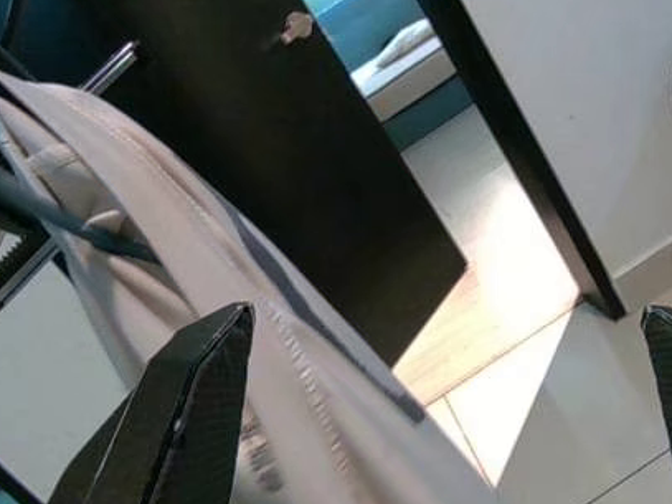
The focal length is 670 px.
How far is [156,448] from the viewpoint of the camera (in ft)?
0.255

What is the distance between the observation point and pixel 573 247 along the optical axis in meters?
1.171

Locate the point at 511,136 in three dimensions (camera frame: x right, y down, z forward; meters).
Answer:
(0.308, -0.204, 1.149)

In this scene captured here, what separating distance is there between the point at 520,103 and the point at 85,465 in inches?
43.87

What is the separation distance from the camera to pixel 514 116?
1111mm

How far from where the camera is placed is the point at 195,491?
8.3 cm

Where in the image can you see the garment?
(299, 428)

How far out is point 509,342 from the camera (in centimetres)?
130.9

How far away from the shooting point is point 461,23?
108.2cm

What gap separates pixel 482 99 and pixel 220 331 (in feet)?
3.766

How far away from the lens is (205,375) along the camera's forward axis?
0.090 metres

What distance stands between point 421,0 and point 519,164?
0.338 m

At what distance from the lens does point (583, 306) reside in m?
1.285

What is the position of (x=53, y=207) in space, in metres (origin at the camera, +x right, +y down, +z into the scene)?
(-0.095, -0.015, 0.234)
